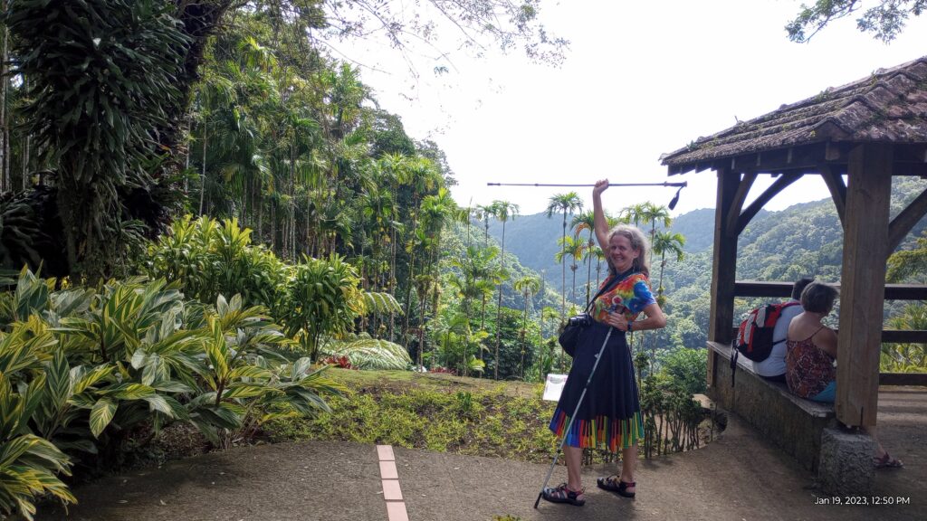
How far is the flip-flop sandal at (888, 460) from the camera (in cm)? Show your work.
Opposite edges: (874, 462), (902, 463)
Physical size ≈ 21.0 cm
Apparent size = sqrt((902 - 874)^2 + (463 - 462)^2) = 28 px
Focal length ≈ 650 px
Depth = focal length * physical size / apparent size = 650 * 21.0 / 28 = 487.5 cm
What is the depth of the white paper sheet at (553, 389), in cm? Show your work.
Opposite edges: (557, 373), (552, 401)
Physical size ≈ 24.0 cm
Apparent size = sqrt((557 - 552)^2 + (401 - 373)^2) = 28 px
Depth = focal length * physical size / apparent size = 650 * 24.0 / 28 = 557.1 cm
